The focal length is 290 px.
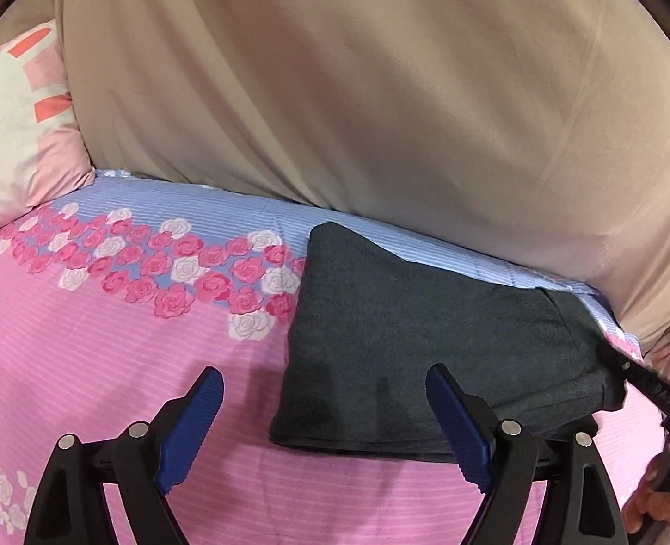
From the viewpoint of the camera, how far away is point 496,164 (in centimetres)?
22.4

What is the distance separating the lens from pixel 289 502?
121 mm

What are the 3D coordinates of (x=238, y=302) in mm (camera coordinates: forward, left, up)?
(223, 78, -24)

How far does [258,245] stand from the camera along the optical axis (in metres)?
0.283

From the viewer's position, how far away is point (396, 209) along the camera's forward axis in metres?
0.328

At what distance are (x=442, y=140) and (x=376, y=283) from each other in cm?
14.3

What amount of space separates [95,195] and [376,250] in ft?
1.285

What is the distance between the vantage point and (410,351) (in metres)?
0.202

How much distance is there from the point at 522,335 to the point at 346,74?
28.9 cm

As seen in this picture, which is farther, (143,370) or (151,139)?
(151,139)

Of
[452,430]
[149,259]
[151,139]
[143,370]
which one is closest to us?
[452,430]

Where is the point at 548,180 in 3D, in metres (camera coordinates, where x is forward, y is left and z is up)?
(0.217, -0.214, 0.096)

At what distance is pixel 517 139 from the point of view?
0.197m

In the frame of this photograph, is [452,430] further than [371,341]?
No

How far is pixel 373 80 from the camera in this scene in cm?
19.5

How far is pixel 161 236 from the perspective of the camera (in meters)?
0.260

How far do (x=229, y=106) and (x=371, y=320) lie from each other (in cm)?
25.4
